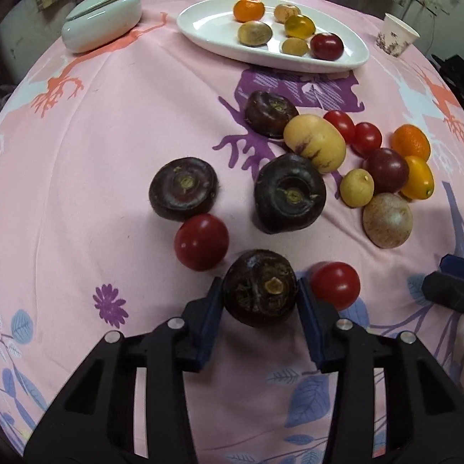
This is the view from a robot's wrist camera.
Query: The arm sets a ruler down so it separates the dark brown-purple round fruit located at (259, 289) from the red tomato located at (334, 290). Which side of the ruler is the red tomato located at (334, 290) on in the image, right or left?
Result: Right
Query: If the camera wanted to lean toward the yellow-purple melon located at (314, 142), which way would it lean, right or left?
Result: Right
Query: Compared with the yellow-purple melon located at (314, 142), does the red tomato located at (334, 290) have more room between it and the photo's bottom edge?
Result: No
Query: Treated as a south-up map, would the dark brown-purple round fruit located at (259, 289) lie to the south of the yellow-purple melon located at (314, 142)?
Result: No
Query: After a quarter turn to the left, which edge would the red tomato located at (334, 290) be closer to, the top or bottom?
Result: Top
